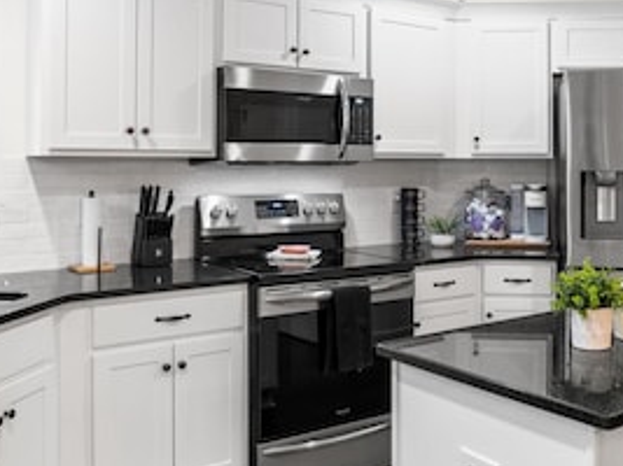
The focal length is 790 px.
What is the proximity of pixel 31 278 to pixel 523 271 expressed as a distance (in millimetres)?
2259

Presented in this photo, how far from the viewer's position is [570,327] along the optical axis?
1937 millimetres

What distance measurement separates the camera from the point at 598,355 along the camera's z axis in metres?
1.85

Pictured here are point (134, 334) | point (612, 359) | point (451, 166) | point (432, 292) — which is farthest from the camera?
point (451, 166)

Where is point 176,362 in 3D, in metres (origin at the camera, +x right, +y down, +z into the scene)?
(-0.50, 0.50, 3.20)

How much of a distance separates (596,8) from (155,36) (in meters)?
2.31

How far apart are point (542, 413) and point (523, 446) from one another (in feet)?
0.32

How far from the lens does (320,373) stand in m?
3.44

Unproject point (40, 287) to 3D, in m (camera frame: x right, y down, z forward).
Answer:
(-0.98, 0.20, 3.14)

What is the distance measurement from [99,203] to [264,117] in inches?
31.6

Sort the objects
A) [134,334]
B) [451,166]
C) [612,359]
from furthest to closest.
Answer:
1. [451,166]
2. [134,334]
3. [612,359]

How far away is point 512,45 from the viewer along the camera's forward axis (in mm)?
4207

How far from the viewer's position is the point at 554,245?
4.14 m

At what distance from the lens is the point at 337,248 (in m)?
4.20

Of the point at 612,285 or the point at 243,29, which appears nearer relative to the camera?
the point at 612,285

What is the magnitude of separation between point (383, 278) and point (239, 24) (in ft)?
4.33

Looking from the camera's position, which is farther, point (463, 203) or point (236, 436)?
point (463, 203)

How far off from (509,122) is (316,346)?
5.64 feet

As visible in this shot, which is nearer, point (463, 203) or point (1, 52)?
point (1, 52)

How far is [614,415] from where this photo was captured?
55.6 inches

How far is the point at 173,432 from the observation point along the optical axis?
126 inches

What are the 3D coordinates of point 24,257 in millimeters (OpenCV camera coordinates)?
(-1169, 98, 3539)

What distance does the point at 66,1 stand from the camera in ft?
10.8
